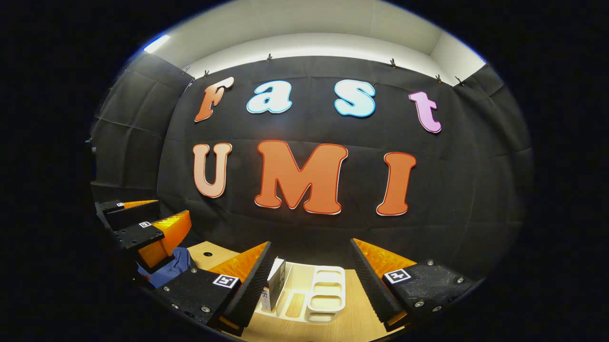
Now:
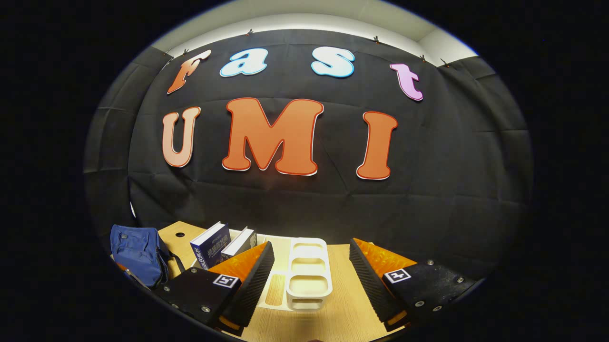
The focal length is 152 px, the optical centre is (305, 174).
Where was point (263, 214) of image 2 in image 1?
[292, 246]
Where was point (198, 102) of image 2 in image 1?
[228, 137]
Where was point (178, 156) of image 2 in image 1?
[211, 188]
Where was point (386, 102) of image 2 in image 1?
[406, 140]
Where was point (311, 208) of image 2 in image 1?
[334, 241]
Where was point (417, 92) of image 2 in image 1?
[435, 123]
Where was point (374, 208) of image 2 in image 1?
[391, 240]
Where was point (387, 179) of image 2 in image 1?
[404, 214]
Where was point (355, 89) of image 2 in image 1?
[376, 128]
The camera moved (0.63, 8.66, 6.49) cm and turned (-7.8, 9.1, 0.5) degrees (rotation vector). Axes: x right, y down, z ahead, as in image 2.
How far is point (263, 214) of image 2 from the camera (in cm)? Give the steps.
In image 1: (292, 246)
Lens distortion: too large to triangulate
Depth by eye: about 56.7 cm
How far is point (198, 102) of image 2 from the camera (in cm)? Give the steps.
In image 1: (228, 137)
Lens distortion: too large to triangulate
Depth by eye: about 45.4 cm
